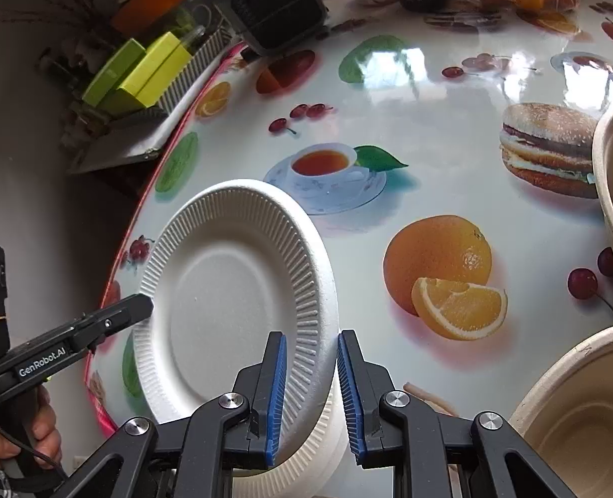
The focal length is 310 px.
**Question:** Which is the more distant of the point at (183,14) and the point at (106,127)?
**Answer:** the point at (106,127)

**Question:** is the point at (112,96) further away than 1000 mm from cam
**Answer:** no

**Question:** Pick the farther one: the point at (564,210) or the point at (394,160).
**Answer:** the point at (394,160)

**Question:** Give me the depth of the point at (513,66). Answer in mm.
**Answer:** 186 mm

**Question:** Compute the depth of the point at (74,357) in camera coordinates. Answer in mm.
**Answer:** 131 mm

